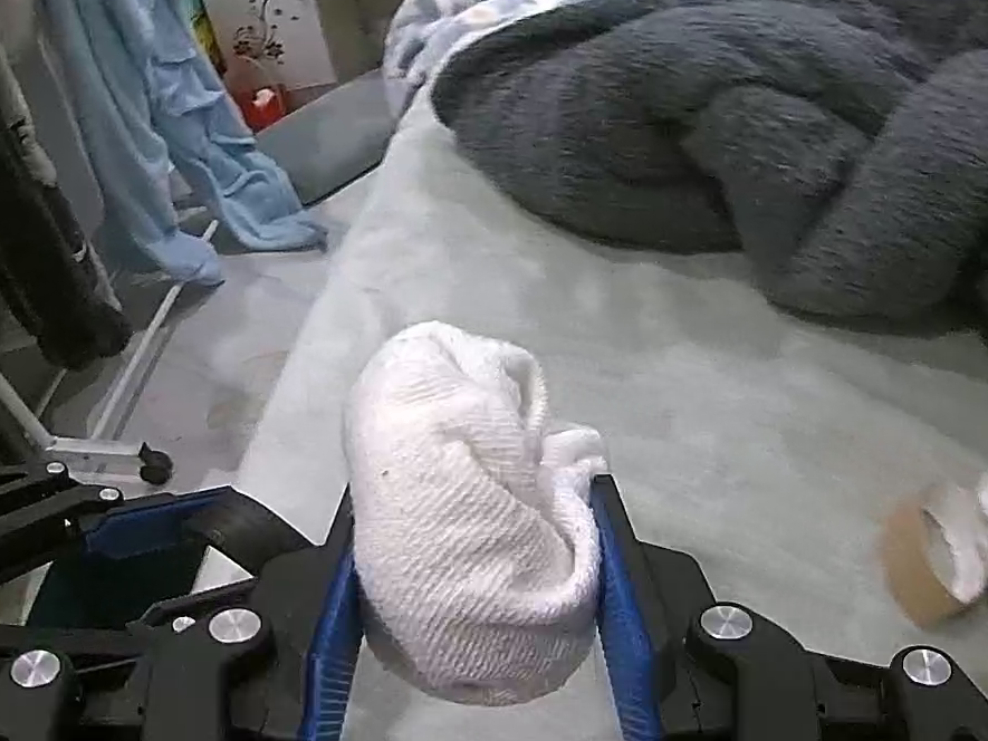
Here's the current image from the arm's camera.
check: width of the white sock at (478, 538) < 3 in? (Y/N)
Y
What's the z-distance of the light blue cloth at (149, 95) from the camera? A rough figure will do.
41 in
